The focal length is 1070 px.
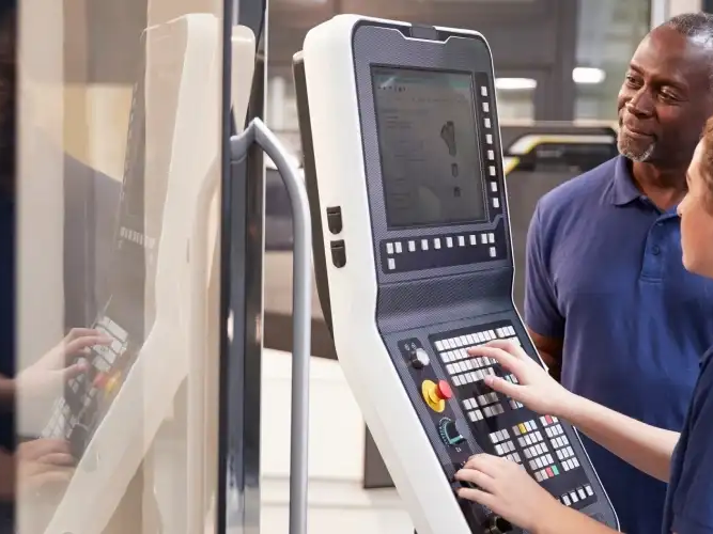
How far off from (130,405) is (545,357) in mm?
1220

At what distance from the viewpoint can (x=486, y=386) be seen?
4.01 feet

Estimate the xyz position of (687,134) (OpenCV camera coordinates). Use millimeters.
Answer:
(535, -215, 1713)

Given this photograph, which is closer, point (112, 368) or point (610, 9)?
point (112, 368)

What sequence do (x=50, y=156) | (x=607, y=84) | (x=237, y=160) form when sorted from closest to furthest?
1. (x=50, y=156)
2. (x=237, y=160)
3. (x=607, y=84)

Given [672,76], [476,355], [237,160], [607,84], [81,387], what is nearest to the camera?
[81,387]

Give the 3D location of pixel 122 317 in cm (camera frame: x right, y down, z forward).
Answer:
(-16, 3, 72)

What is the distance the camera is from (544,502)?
1145 millimetres

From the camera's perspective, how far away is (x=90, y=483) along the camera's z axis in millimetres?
663

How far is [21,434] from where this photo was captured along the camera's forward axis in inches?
20.1

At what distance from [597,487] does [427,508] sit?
0.93 ft

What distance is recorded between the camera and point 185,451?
92cm

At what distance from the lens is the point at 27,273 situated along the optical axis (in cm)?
49

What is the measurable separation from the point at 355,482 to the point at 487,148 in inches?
100

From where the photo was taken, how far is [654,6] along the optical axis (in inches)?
134

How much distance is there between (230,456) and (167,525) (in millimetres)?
183

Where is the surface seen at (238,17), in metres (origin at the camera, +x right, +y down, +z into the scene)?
(-0.11, -0.24, 1.02)

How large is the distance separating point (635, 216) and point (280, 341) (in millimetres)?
2029

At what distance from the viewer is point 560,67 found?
11.3ft

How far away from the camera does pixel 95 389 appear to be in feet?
2.20

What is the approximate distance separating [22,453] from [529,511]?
0.73 m

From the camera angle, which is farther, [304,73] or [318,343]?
[318,343]

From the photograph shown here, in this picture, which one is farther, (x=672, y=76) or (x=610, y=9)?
(x=610, y=9)
